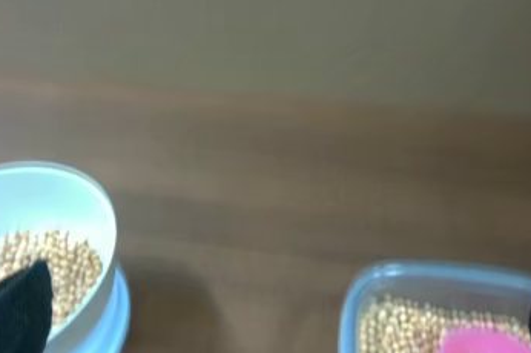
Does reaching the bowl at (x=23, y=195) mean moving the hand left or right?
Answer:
Left.
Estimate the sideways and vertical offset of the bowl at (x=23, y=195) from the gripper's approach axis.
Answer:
213 millimetres to the left / 149 millimetres down.
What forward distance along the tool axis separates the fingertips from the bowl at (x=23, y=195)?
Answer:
Around 253 millimetres.
